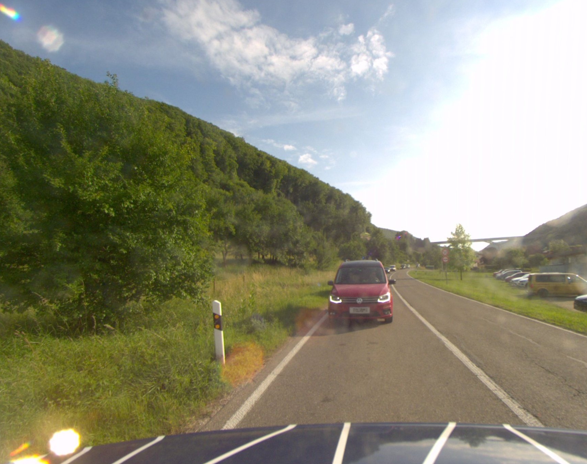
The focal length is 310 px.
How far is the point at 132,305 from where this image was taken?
29.3 ft

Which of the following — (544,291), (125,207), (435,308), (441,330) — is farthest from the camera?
(544,291)

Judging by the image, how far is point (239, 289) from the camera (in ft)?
59.1

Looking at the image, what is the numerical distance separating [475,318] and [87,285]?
1020cm

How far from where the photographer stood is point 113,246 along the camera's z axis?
24.7ft

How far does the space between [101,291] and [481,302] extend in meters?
13.5

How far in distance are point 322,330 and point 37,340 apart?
234 inches

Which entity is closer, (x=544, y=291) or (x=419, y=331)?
(x=419, y=331)

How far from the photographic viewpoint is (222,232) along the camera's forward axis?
102ft

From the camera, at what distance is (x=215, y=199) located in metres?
31.3

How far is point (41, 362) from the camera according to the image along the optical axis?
5.79 m

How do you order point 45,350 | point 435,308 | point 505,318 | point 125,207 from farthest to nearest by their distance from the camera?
1. point 435,308
2. point 505,318
3. point 125,207
4. point 45,350

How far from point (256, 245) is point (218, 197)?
598 centimetres

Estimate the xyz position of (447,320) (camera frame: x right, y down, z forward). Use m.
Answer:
(4.65, 2.63, 8.50)

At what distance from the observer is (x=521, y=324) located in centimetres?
734

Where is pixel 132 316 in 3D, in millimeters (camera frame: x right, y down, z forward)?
(-3861, 2113, 8279)

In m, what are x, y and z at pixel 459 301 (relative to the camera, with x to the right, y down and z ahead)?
(7.59, 3.13, 12.80)

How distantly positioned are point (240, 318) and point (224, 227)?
19.7m

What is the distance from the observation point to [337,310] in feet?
25.1

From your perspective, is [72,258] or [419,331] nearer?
[419,331]

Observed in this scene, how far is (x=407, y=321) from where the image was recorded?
861 centimetres

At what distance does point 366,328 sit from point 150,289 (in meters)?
5.82

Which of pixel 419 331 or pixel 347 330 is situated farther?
pixel 347 330
